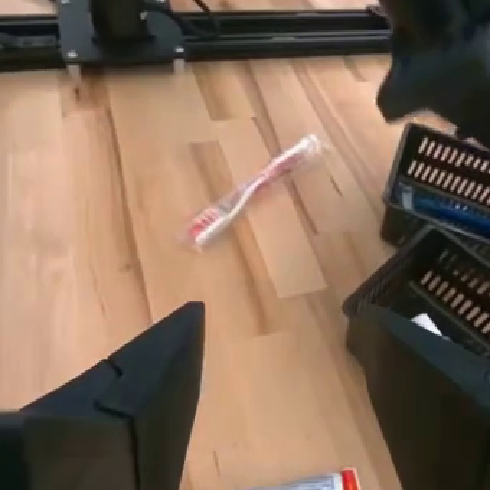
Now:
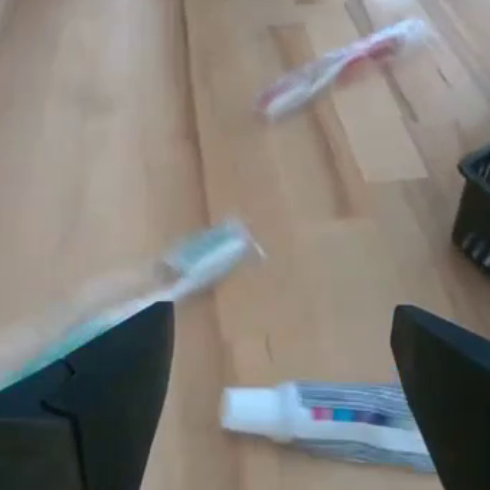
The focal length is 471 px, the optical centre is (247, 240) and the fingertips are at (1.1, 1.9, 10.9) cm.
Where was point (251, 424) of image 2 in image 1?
out of view
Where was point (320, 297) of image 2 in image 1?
[251, 411]
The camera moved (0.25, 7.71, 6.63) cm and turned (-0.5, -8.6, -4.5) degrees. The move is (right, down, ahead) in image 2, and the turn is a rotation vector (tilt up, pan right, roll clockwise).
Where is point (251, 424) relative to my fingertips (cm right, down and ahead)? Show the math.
In image 1: out of view, so can't triangulate
Depth ≈ 17.2 cm
Right of the camera = (x - centre x) * depth / focal length = (251 - 247) * 17.2 / 471 = 0.1 cm
Down from the camera = (y - centre y) * depth / focal length = (424 - 240) * 17.2 / 471 = 6.7 cm
Offset = (right, down, depth) - fingertips = (0.1, 6.7, 17.2) - (1.1, 1.9, 10.9) = (-1.0, 4.8, 6.3) cm
Between the fingers? no
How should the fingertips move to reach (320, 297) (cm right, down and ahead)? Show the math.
In image 1: (251, 411)
Lens distortion: small
Without the rotation = (251, 411) rotated by (0.5, 8.6, 4.5) degrees = (309, 411)
Shift in y = 411 - 297 = 114 px
Pixels from centre = 411 - 240 = 171 px
Depth = (focal length * move down - pixels from centre * move ahead) / shift = (471 * 7.71 - 171 * 6.63) / 114 = (3631.41 - 1133.73) / 114 = 2497.68 / 114 = 21.9 cm
Right of the camera = (x - centre x) * depth / focal length = (320 - 247) * 21.9 / 471 = 3.4 cm
Down from the camera = (y - centre y) * depth / focal length = (297 - 240) * 21.9 / 471 = 2.7 cm
Offset = (right, down, depth) - fingertips = (3.4, 2.7, 21.9) - (1.1, 1.9, 10.9) = (2.3, 0.8, 11.0) cm
Between the fingers? no
